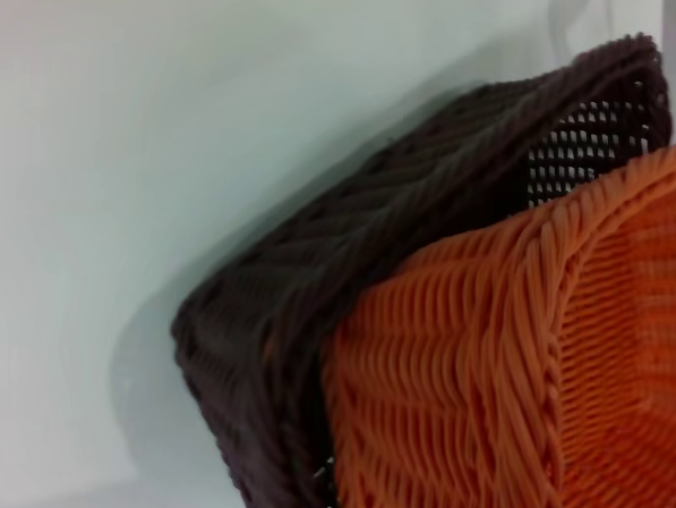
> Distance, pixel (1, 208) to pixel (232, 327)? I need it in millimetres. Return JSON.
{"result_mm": 83}
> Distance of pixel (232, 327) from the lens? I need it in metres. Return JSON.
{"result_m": 0.232}
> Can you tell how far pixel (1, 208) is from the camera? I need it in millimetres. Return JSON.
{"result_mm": 222}
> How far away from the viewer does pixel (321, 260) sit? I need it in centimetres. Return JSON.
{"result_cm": 22.6}
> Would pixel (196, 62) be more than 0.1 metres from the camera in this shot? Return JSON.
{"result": true}
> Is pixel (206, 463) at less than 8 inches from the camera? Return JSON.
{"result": false}
